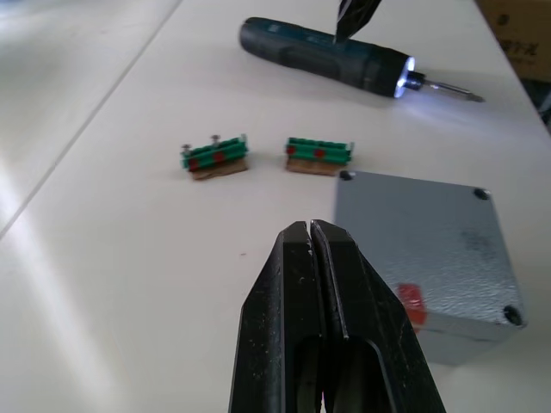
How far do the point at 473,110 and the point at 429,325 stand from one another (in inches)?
9.92

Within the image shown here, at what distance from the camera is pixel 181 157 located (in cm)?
27.5

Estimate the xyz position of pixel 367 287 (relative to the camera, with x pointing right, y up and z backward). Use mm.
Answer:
(18, -16, -66)

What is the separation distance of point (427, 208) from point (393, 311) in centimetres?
11.5

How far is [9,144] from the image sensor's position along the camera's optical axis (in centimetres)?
29.1

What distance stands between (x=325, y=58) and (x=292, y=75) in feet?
0.140

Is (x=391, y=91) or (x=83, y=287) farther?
(x=391, y=91)

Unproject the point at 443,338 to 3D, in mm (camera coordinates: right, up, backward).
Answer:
(73, -58, -147)

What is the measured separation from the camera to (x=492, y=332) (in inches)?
5.29

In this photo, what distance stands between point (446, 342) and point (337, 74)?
258mm

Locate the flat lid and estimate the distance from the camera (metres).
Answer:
(423, 233), 0.155 metres

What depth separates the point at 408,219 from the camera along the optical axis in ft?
0.526

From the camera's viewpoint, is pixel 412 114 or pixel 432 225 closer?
pixel 432 225

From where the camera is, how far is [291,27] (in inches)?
13.21

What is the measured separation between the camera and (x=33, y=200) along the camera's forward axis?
24.9 cm

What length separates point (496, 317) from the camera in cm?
12.9

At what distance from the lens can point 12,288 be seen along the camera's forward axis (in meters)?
0.202

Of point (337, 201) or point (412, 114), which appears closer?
point (337, 201)
